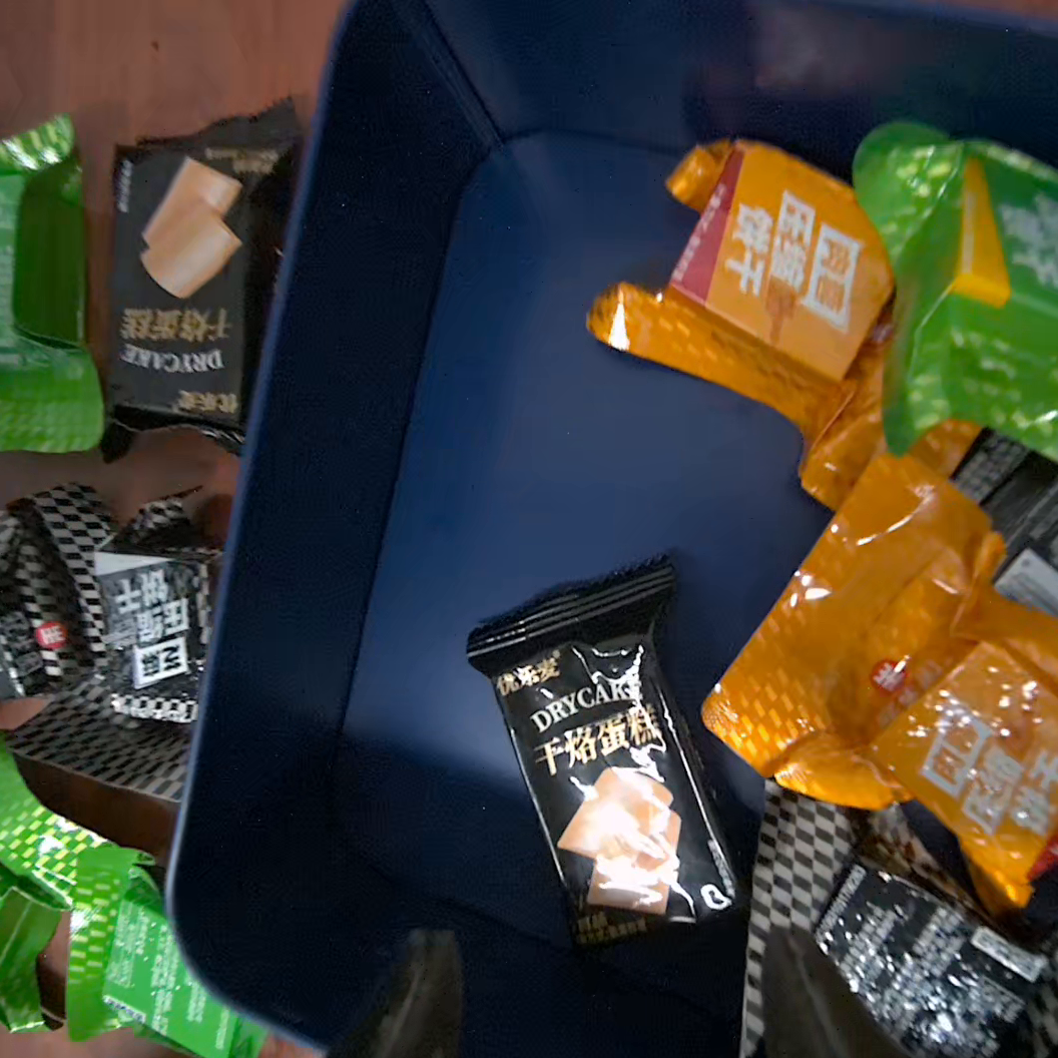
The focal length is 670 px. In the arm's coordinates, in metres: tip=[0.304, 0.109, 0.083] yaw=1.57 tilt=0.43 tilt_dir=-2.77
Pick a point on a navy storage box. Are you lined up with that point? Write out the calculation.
Navy storage box: pixel (477, 461)
Where the gripper would land: (670, 810)
Error right in the picture ≈ -0.051 m
Error up in the picture ≈ 0.077 m
Picture right, in the arm's axes = (cos(yaw), sin(yaw)) = (cos(1.57), sin(1.57)) = (0.001, 1.000)
Picture up, in the arm's axes = (-sin(yaw), cos(yaw)) = (-1.000, 0.001)
Move = error right · picture right + error up · picture up = -0.051 · (0.001, 1.000) + 0.077 · (-1.000, 0.001) = (-0.077, -0.051) m
Goal = tip + move = (0.304, 0.109) + (-0.077, -0.051) = (0.227, 0.058) m
Length of the move = √((-0.077)² + (-0.051)²) = 0.092 m
Lined up (within 0.02 m)? 0.092 ≥ 0.02, so no
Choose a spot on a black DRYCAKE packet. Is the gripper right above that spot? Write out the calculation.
Black DRYCAKE packet: pixel (610, 765)
Where the gripper would land: (670, 810)
Error right in the picture ≈ -0.015 m
Error up in the picture ≈ 0.009 m
Picture right, in the arm's axes = (cos(yaw), sin(yaw)) = (cos(1.57), sin(1.57)) = (0.001, 1.000)
Picture up, in the arm's axes = (-sin(yaw), cos(yaw)) = (-1.000, 0.001)
Move = error right · picture right + error up · picture up = -0.015 · (0.001, 1.000) + 0.009 · (-1.000, 0.001) = (-0.009, -0.015) m
Goal = tip + move = (0.304, 0.109) + (-0.009, -0.015) = (0.295, 0.094) m
Length of the move = √((-0.009)² + (-0.015)²) = 0.017 m
Lined up (within 0.02 m)? 0.017 < 0.02, so yes
